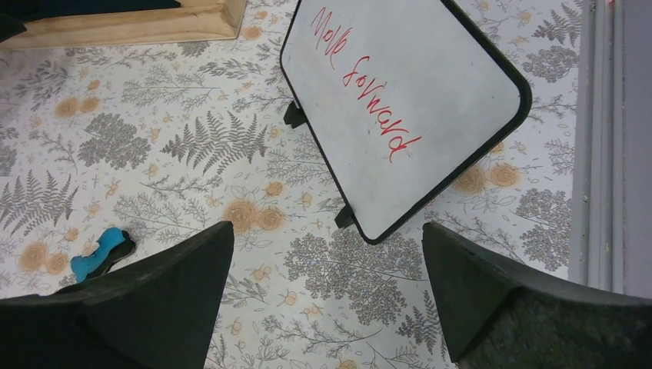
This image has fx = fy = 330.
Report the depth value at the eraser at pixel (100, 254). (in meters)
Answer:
0.395 m
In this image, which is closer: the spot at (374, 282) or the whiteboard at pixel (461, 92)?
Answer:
the whiteboard at pixel (461, 92)
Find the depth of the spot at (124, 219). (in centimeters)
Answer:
43.6 cm
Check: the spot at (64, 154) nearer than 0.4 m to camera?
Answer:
no
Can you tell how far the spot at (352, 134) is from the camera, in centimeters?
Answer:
34.6 cm
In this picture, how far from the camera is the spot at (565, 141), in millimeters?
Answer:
383 mm
